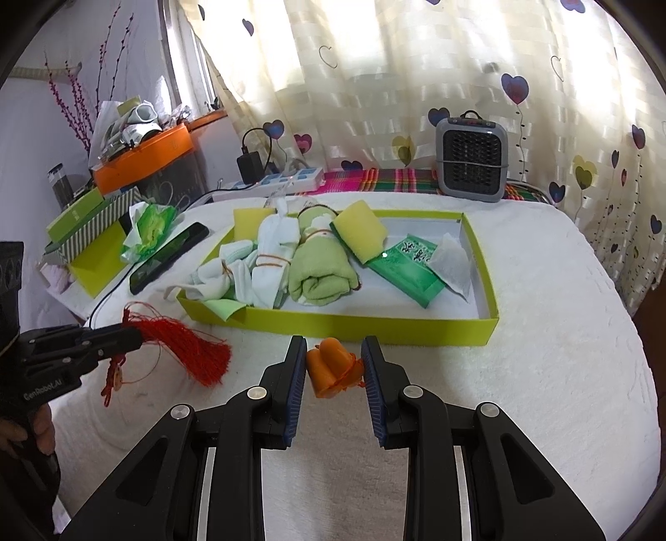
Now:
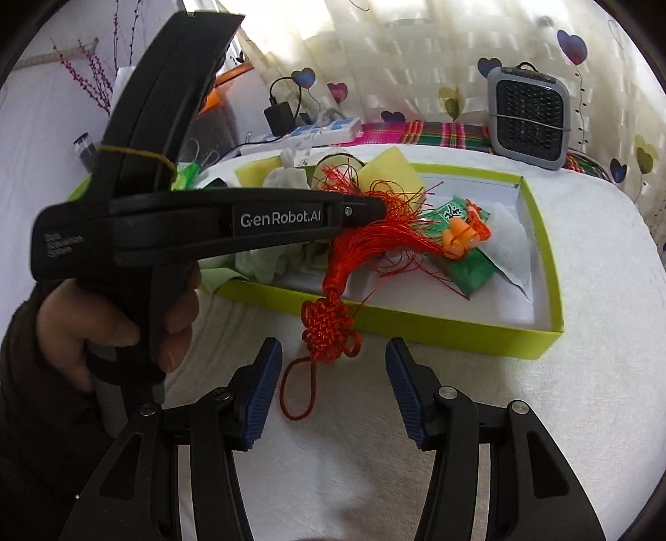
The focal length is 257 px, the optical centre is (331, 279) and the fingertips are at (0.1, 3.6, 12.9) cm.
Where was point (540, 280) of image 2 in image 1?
[479, 288]
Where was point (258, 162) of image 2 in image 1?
[252, 210]
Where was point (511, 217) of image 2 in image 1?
[455, 243]
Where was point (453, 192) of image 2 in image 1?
[407, 231]
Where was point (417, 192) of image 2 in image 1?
[381, 235]
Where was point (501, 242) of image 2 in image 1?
[447, 263]
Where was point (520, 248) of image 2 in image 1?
[462, 267]
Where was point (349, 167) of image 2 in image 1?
[326, 216]
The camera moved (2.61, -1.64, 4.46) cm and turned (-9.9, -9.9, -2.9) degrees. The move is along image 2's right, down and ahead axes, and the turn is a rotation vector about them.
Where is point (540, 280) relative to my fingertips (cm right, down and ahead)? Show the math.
In image 1: (479, 288)
Lens distortion: too large to triangulate
Estimated depth ≈ 12.0 cm
Right of the camera ≈ 13.0 cm
Down from the camera ≈ 0.1 cm
From the fingertips = (right, down, depth) - fingertips = (13.0, 0.1, 12.0) - (0.1, 3.6, 12.9) = (12.9, -3.5, -0.9) cm
Between the fingers? no
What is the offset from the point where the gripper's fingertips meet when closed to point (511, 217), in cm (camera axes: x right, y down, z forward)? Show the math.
In image 1: (455, 243)
Lens distortion: too large to triangulate
Estimated depth ≈ 13.8 cm
Right of the camera ≈ 12.2 cm
Down from the camera ≈ -4.2 cm
From the fingertips = (right, down, depth) - fingertips = (12.2, -4.2, 13.8) - (0.1, 3.6, 12.9) = (12.1, -7.8, 0.9) cm
Between the fingers? no
